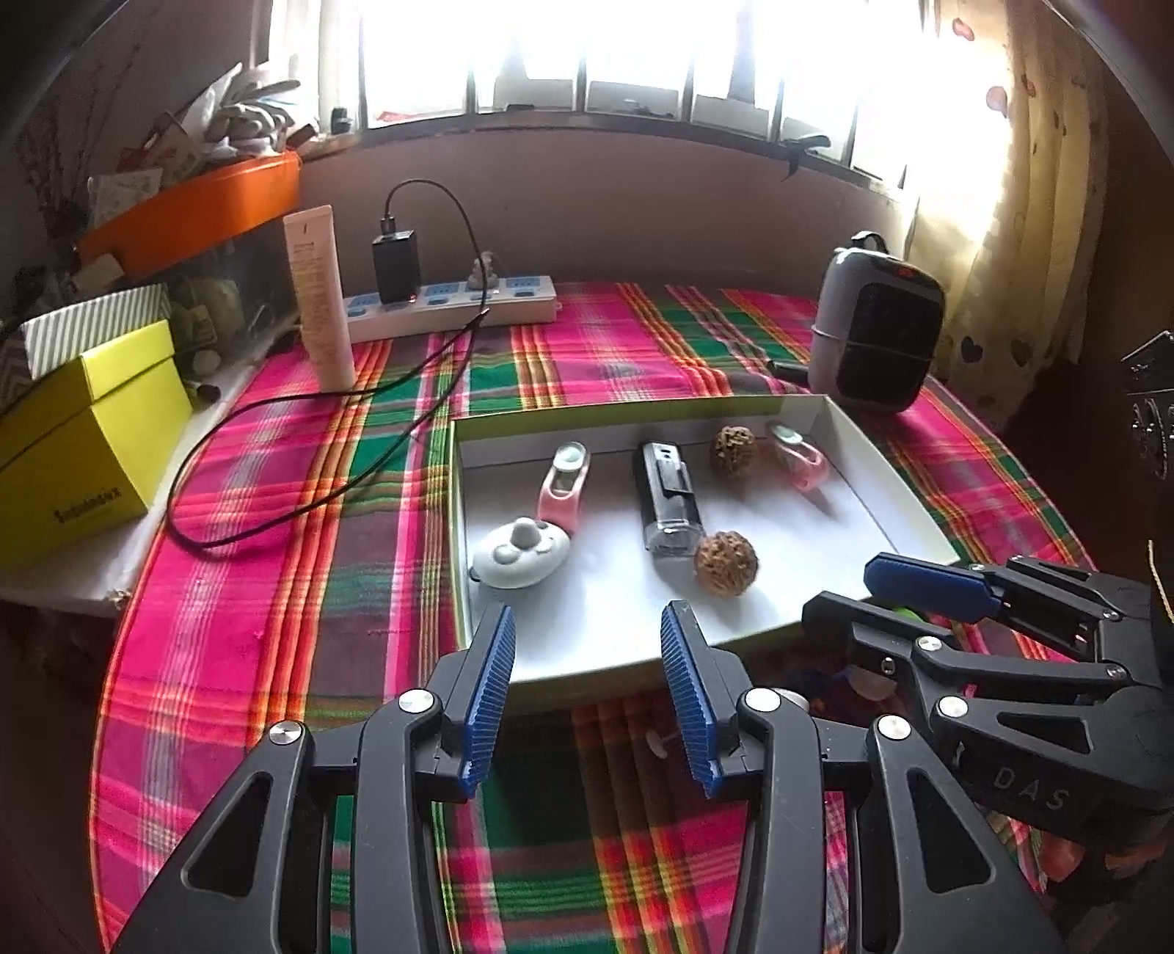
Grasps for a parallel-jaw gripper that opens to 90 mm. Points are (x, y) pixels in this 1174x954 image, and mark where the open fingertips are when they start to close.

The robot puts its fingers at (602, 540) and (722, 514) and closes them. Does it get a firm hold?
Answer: Yes

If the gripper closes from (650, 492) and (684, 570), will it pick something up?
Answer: No

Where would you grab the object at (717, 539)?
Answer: [[617, 540], [710, 517]]

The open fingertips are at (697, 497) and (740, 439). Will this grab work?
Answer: No

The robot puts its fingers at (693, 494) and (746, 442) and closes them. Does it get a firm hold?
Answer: No

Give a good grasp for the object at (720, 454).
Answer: [[674, 454], [780, 484]]

